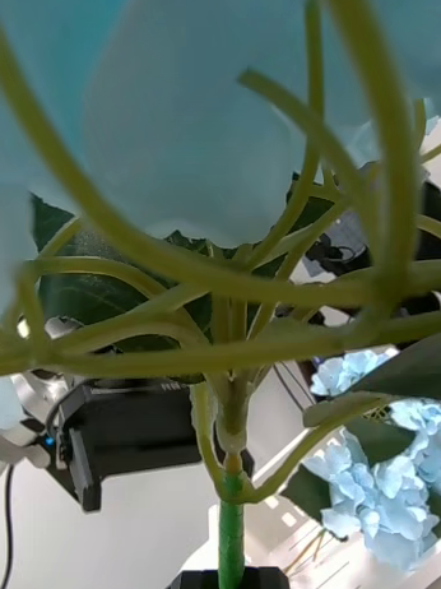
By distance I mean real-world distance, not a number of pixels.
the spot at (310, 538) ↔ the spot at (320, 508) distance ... 225 mm
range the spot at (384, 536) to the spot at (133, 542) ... 2258 mm
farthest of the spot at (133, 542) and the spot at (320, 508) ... The spot at (133, 542)
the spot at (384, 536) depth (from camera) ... 473 mm
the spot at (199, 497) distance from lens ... 2406 mm
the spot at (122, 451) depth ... 341 mm
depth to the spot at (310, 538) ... 677 mm
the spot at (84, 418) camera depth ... 330 mm
